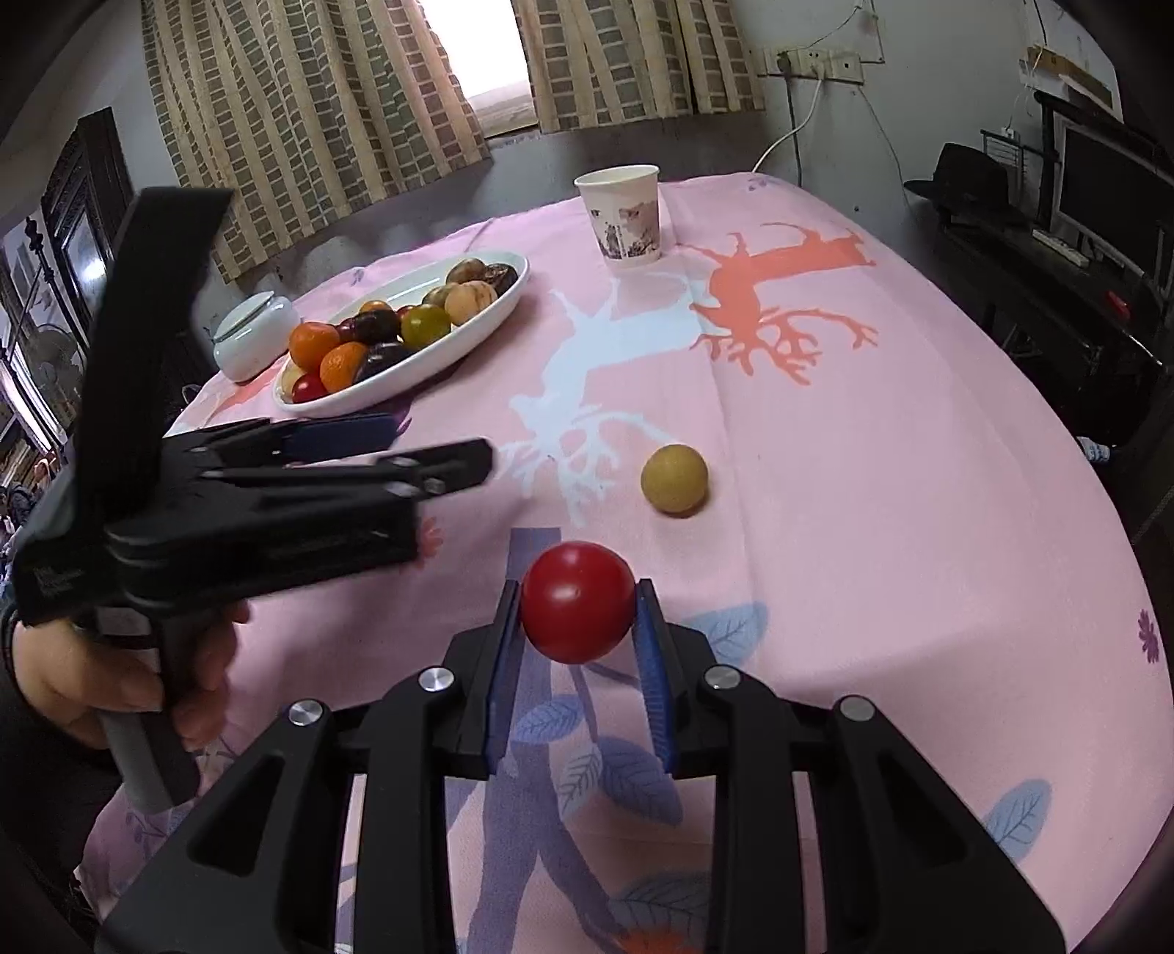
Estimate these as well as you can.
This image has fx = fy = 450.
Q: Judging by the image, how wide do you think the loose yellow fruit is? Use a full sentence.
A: A gripper closing on the loose yellow fruit needs an opening of about 2.8 cm.
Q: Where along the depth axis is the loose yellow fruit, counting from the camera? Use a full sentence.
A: The loose yellow fruit sits 17.2 cm from the camera.
